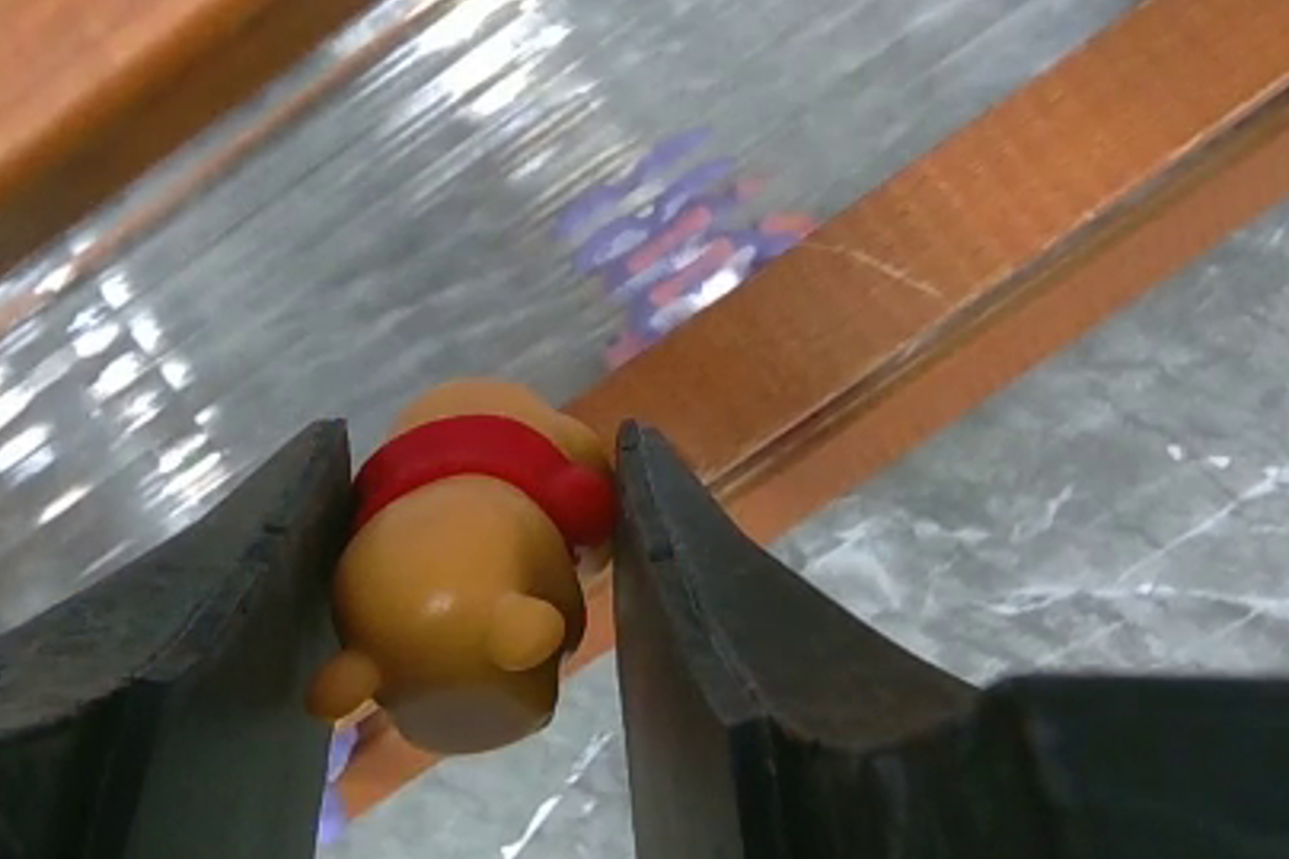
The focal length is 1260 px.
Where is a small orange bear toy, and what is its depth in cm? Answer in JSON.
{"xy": [454, 611], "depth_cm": 12.3}
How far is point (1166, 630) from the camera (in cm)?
31.7
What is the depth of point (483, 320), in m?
0.33
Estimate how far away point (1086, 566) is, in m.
0.32
